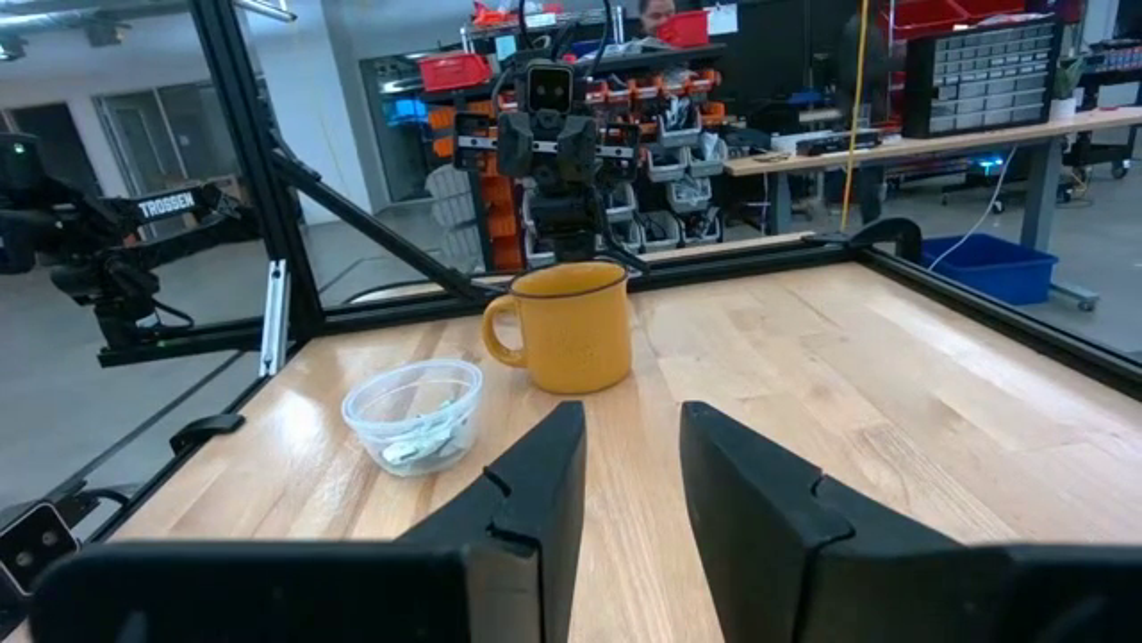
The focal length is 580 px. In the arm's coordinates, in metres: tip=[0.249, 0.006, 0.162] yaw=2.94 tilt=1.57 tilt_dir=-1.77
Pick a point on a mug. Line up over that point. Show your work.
Mug: pixel (564, 300)
Spot straight below the gripper: below the image
Error right in the image ≈ -0.031 m
Error up in the image ≈ 0.351 m
Image right, in the arm's axes = (cos(yaw), sin(yaw)) = (cos(2.94), sin(2.94)) = (-0.980, 0.200)
Image up, in the arm's axes = (-sin(yaw), cos(yaw)) = (-0.200, -0.980)
Move = error right × image right + error up × image up = -0.031 × (-0.980, 0.200) + 0.351 × (-0.200, -0.980) = (-0.040, -0.350) m
New position = tip + move = (0.249, 0.006) + (-0.040, -0.350) = (0.209, -0.344) m
Distance to move = √((-0.040)² + (-0.350)²) = 0.352 m
Lined up already (within 0.02 m)? 0.352 ≥ 0.02, so no
